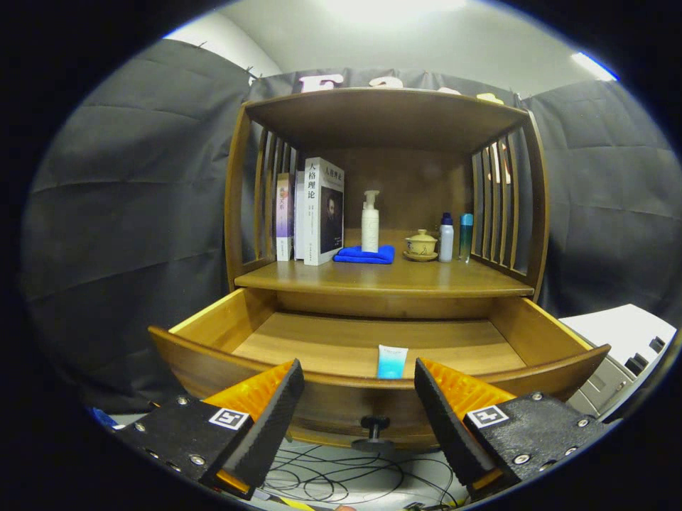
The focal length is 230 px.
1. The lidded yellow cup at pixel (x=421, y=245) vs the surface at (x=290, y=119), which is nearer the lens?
surface at (x=290, y=119)
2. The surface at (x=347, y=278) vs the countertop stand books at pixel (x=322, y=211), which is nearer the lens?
surface at (x=347, y=278)
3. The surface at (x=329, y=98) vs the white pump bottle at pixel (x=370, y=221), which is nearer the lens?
surface at (x=329, y=98)
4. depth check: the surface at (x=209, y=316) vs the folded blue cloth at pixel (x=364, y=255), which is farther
folded blue cloth at pixel (x=364, y=255)
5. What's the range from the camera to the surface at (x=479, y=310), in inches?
17
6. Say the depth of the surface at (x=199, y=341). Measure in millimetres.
248
